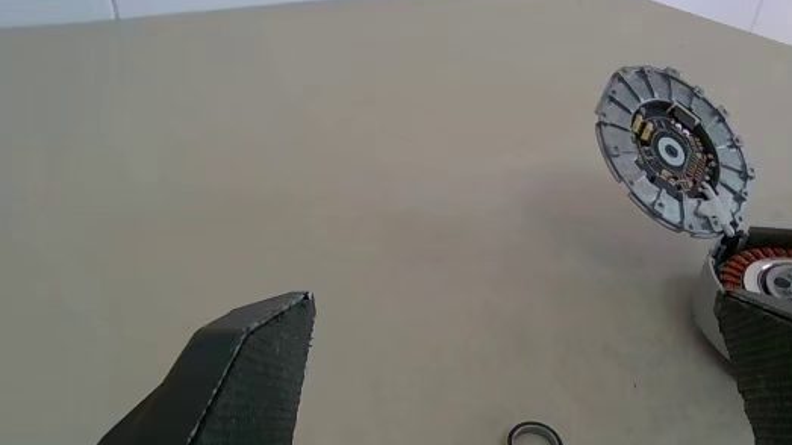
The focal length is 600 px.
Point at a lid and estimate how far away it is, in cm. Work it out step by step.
Pixel: (668, 141)
Endpoints: (603, 94), (744, 209)
Apparent size = sqrt((744 - 603)^2 + (209 - 94)^2) = 182 px
Physical size ≈ 8.6 cm
Depth = focal length * physical size / apparent size = 600 * 8.6 / 182 = 28.4 cm
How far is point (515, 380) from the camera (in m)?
0.229
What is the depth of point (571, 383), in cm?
22.9
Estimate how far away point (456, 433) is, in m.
0.208
